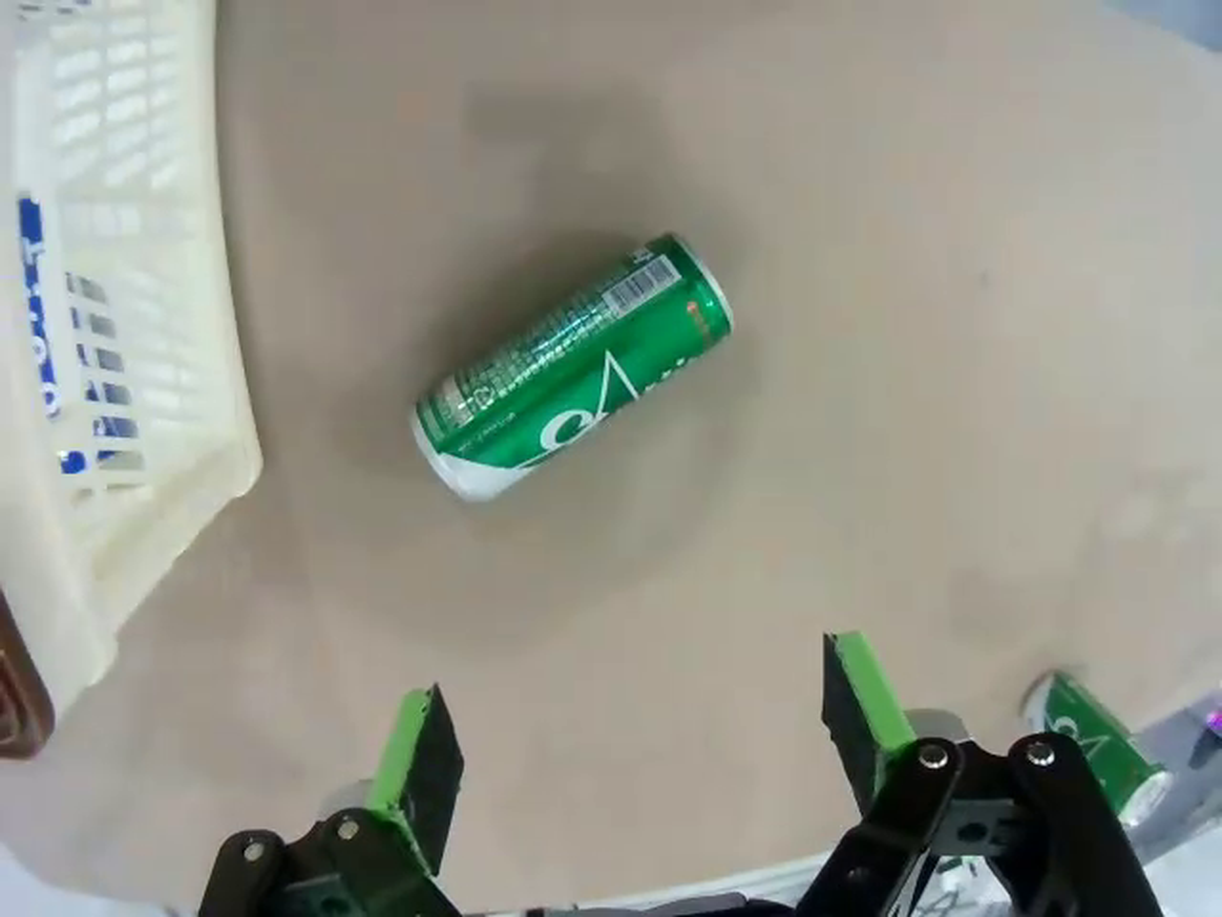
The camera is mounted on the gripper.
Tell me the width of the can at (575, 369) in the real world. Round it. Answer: 5 centimeters.
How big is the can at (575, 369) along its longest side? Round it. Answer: 13 centimeters.
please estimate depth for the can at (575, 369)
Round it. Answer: 26 centimeters.
